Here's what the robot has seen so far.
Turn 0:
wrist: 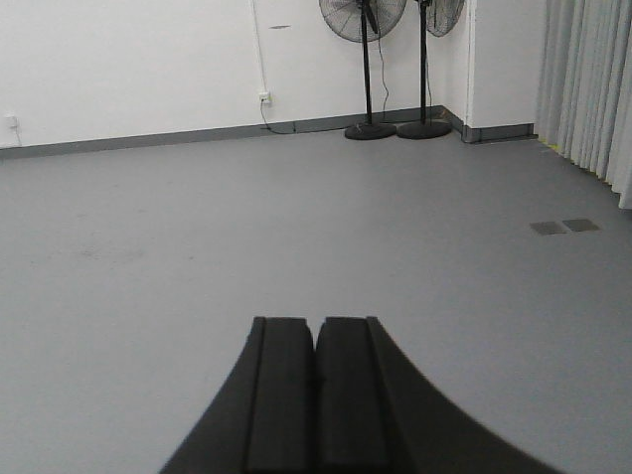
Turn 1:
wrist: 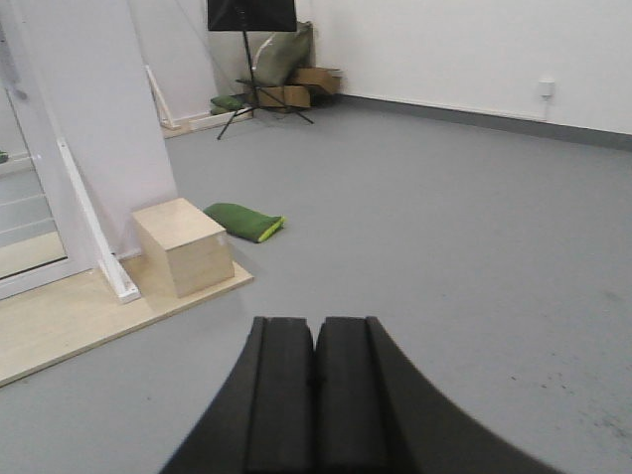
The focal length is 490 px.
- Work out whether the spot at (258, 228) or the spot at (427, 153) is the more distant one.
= spot at (427, 153)
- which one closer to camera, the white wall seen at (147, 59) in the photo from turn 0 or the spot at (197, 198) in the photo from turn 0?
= spot at (197, 198) in the photo from turn 0
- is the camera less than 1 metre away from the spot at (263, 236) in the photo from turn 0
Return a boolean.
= false
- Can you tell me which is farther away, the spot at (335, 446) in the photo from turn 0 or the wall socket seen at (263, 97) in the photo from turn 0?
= wall socket seen at (263, 97) in the photo from turn 0
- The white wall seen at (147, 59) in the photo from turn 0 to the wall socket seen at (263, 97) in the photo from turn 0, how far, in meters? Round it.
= 0.9
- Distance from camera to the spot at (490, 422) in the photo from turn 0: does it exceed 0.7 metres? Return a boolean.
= true
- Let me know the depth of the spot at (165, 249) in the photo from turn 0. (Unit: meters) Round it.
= 2.2
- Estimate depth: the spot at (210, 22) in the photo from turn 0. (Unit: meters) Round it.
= 3.6
